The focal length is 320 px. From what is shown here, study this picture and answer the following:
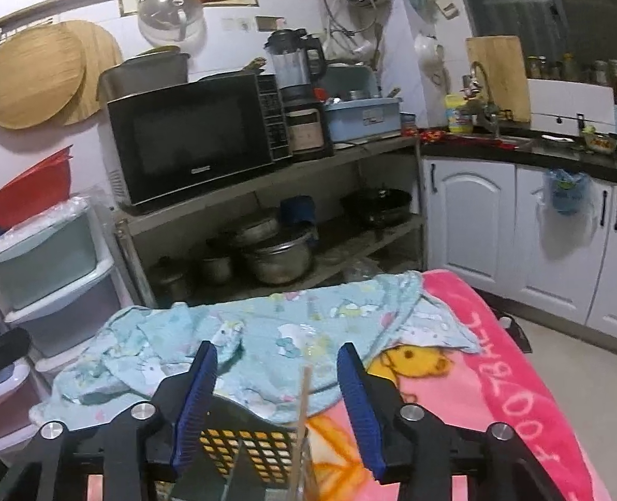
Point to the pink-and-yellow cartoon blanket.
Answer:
(512,398)

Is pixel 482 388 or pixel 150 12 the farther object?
pixel 150 12

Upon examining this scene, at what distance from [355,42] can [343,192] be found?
2.726 feet

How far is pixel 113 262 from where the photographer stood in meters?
0.681

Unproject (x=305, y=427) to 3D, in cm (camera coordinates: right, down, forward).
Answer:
(0.0, 13.3, 21.3)

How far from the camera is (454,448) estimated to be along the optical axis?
2.58 inches

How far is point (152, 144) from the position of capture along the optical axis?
0.638 meters

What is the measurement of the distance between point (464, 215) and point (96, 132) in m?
1.430

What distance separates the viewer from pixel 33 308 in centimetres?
52.9

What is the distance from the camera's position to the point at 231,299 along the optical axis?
94.3cm

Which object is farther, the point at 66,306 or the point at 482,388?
the point at 66,306

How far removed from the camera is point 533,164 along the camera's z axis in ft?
3.009

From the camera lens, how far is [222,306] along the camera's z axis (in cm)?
64.4

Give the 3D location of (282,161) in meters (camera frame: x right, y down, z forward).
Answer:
(-0.072, -0.261, 0.907)

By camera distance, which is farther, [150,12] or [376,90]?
[376,90]

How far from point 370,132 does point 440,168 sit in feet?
1.147

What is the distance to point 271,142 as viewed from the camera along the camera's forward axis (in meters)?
0.829

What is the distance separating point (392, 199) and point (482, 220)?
1.329 feet
